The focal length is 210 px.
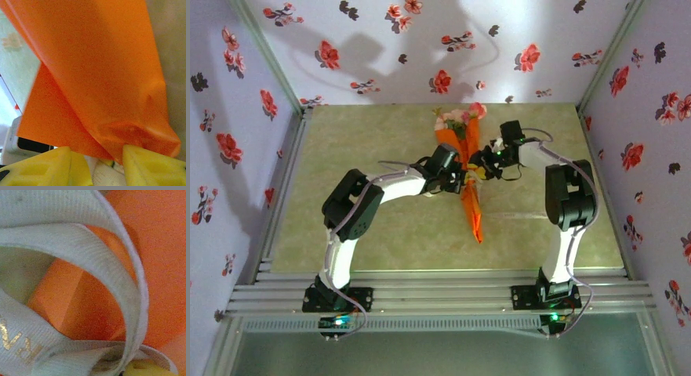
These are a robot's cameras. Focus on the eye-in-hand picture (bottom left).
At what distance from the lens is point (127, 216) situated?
0.07 metres

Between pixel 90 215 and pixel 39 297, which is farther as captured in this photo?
pixel 39 297

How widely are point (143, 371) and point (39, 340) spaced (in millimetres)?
40

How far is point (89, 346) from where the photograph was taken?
7.9cm

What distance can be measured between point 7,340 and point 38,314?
14 mm

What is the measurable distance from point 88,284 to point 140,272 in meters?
0.02

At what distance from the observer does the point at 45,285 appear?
0.273 ft

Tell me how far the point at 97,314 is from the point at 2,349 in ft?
0.12

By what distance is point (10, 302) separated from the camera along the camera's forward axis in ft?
0.27

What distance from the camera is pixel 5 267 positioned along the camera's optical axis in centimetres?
8.5

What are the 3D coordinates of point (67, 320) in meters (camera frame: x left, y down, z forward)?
(0.009, 0.014, 0.079)

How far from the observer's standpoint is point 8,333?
0.262 feet

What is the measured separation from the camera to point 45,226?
0.07 m

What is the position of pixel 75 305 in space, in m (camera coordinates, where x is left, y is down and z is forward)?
(0.006, 0.008, 0.077)

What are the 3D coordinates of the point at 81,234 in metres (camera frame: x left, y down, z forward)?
(0.003, -0.014, 0.064)

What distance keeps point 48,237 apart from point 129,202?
0.03 m

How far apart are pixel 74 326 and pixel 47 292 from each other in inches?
0.63

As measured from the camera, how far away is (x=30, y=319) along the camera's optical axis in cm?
8.2

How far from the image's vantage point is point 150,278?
0.242ft
